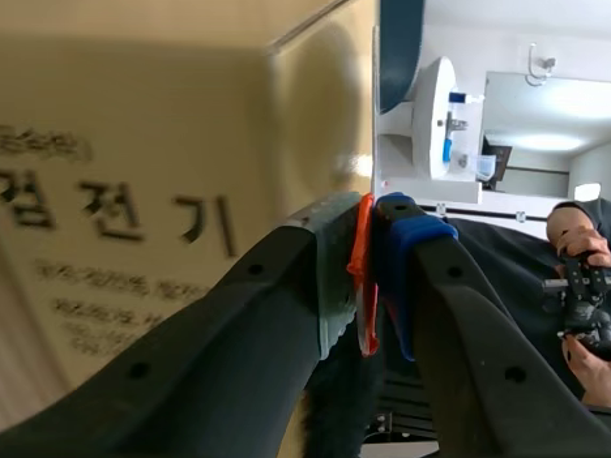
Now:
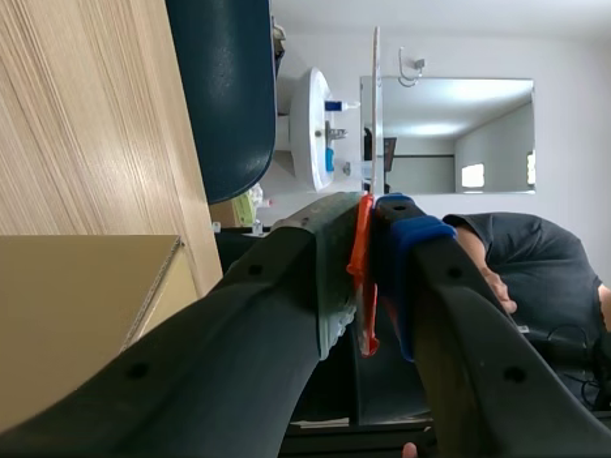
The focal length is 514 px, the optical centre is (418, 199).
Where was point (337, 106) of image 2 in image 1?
[461, 98]
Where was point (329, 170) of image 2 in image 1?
[445, 160]
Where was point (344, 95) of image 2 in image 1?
[469, 88]
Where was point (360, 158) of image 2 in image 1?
[478, 152]
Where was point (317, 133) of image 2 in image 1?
[439, 122]
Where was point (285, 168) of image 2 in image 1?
[403, 154]
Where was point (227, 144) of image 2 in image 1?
hidden
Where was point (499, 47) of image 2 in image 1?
out of view
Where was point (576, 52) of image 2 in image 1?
out of view
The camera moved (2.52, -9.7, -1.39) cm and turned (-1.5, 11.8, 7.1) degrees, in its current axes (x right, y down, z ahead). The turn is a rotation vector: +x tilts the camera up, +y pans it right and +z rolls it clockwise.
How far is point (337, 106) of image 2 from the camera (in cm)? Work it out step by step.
Same point in image 1: (461, 98)
Lens distortion: small
Without the rotation = (461, 98) rotated by (1.5, -11.8, -7.1) degrees = (341, 85)
Shift in y = 85 - 106 = -21 px
Pixels from centre = 85 - 199 = -114 px
Depth = (focal length * move down - pixels from centre * move ahead) / shift = (514 * (-9.7) - (-114) * (-1.39)) / (-21) = (-4985.8 - 158.46) / (-21) = -5144.26 / (-21) = 245.0 cm
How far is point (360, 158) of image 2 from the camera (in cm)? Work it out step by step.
Same point in image 1: (478, 152)
Lens distortion: small
Without the rotation = (478, 152) rotated by (1.5, -11.8, -7.1) degrees = (365, 138)
Shift in y = 138 - 158 = -20 px
Pixels from centre = 138 - 199 = -61 px
Depth = (focal length * move down - pixels from centre * move ahead) / shift = (514 * (-9.7) - (-61) * (-1.39)) / (-20) = (-4985.8 - 84.79) / (-20) = -5070.59 / (-20) = 253.5 cm
